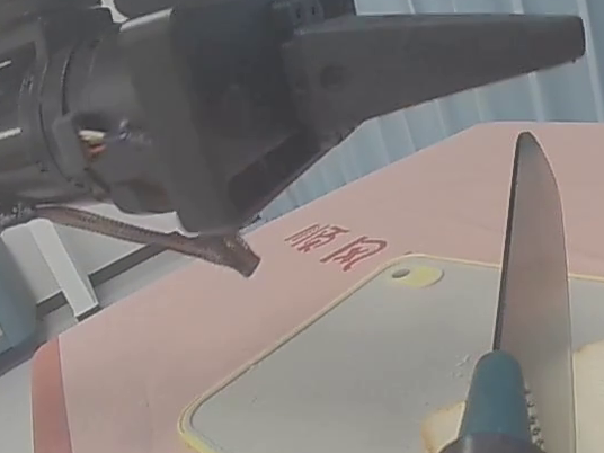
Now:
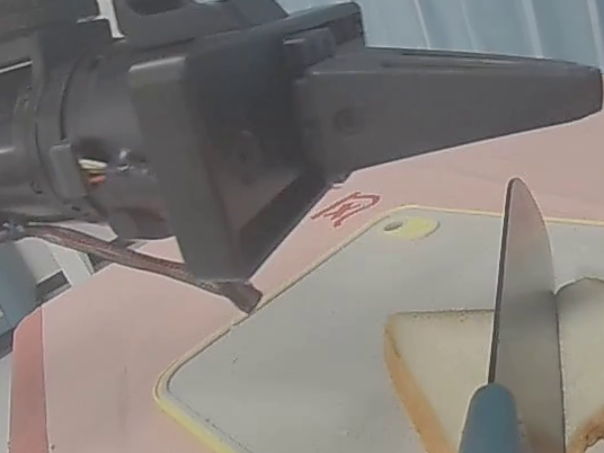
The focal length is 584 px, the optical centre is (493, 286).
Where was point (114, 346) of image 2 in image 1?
[134, 379]
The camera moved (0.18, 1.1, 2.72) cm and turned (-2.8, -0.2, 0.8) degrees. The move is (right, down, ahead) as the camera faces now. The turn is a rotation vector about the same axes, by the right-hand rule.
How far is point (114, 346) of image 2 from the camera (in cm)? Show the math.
Match in image 1: (134, 379)
Lens distortion: too large to triangulate
Estimated depth ≈ 34.2 cm
